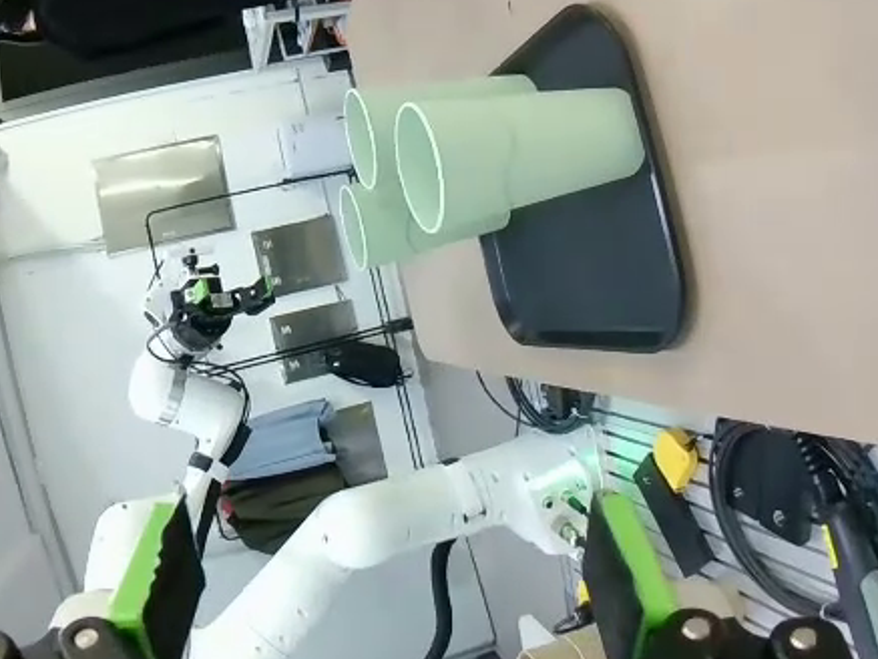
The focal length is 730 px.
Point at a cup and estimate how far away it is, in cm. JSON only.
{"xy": [477, 159], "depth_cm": 42.9}
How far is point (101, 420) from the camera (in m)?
4.067
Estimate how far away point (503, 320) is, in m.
0.773
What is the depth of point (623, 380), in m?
0.581
